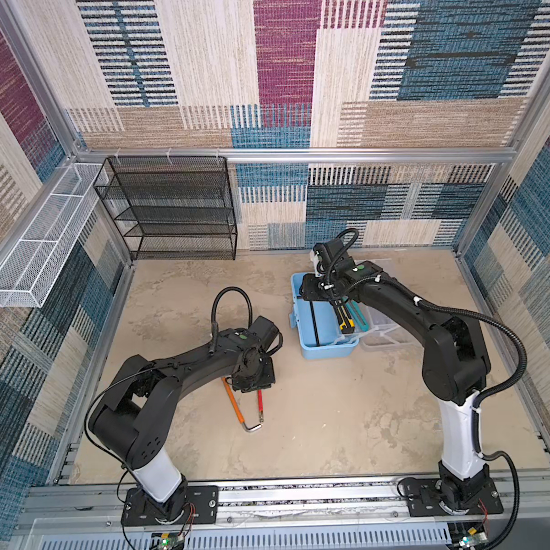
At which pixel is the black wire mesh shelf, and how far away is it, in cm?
(160, 207), 112.5 cm
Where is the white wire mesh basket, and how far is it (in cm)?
(74, 198), 89.9 cm
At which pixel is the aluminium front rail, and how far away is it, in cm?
(334, 515), 73.8 cm
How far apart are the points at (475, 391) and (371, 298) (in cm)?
23.2
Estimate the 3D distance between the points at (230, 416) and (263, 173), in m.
0.686
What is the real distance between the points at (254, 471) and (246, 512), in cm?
8.0
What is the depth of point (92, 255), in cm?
105.1
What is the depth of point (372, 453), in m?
0.818
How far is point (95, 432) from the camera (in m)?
0.477
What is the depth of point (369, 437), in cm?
84.1
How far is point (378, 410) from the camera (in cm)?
87.6
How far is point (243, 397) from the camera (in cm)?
90.4
